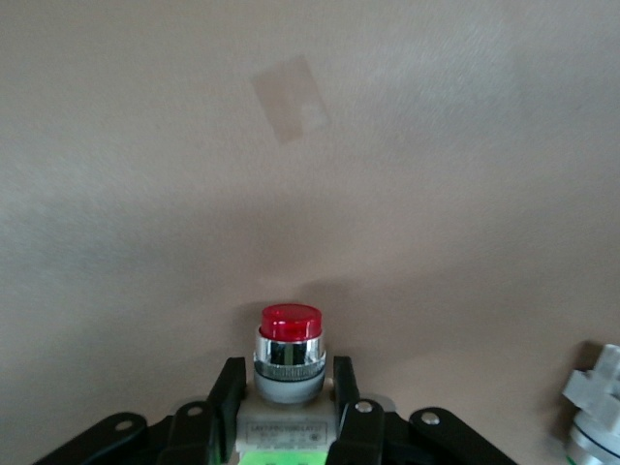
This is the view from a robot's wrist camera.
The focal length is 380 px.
The breadth of the red button is about 0.023m.
